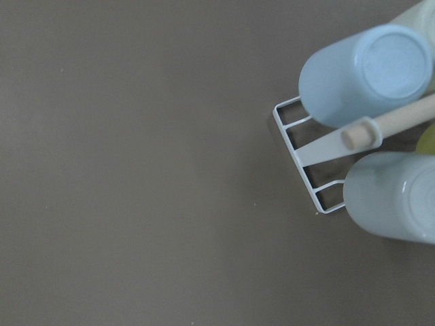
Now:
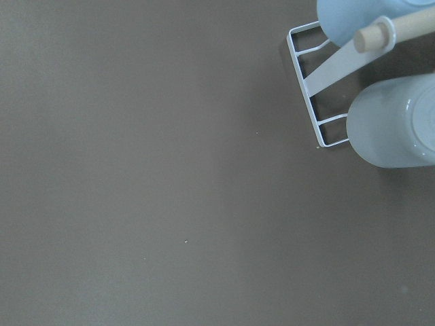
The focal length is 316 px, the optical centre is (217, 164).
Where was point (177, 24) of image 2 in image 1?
[168, 109]
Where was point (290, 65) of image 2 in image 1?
[279, 137]
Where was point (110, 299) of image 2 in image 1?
out of view
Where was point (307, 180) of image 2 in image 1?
[311, 247]
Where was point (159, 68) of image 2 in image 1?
[154, 153]
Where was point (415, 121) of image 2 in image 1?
[413, 206]
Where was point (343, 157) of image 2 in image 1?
[342, 222]
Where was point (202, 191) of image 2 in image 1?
[207, 270]
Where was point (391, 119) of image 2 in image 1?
[389, 202]
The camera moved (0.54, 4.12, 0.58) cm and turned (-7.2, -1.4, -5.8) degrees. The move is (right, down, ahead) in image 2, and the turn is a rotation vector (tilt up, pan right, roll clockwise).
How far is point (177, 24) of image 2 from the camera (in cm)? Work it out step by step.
Same point in image 1: (168, 109)
Lens distortion: small
With the camera's turn undone = (168, 109) rotated by (7.2, 1.4, 5.8) degrees = (182, 63)
Disparity in y = 63 − 24 = 39 px
Pixels from centre = 63 − 164 = -101 px
Depth = (focal length × move down − pixels from centre × move ahead) / disparity = (316 × 4.12 − (-101) × 0.58) / 39 = (1301.92 − (-58.58)) / 39 = 1360.5 / 39 = 34.9 cm
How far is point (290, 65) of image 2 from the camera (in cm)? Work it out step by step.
Same point in image 1: (279, 137)
Lens distortion: small
With the camera's turn undone = (279, 137) rotated by (7.2, 1.4, 5.8) degrees = (293, 103)
Disparity in y = 103 − 65 = 38 px
Pixels from centre = 103 − 164 = -61 px
Depth = (focal length × move down − pixels from centre × move ahead) / disparity = (316 × 4.12 − (-61) × 0.58) / 38 = (1301.92 − (-35.38)) / 38 = 1337.3 / 38 = 35.2 cm
